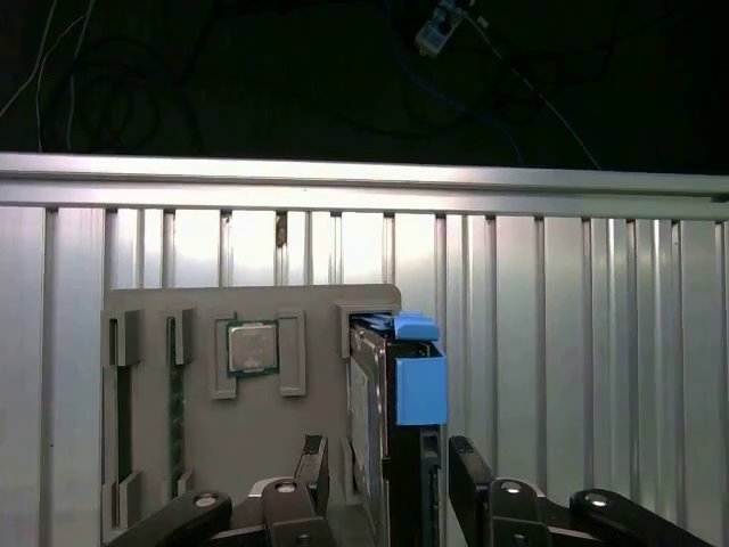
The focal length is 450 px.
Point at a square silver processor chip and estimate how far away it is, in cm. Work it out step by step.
Pixel: (252, 341)
Edges: (251, 323), (253, 371)
Apparent span = sqrt((253 - 251)^2 + (371 - 323)^2) = 48 px
True span: about 3.4 cm
Depth = focal length * true span / apparent span = 450 * 3.4 / 48 = 31.9 cm
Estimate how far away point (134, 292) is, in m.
0.31
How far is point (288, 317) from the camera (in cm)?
31.2
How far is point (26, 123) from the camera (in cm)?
109.9
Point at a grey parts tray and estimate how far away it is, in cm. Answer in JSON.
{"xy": [221, 376], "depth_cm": 30.7}
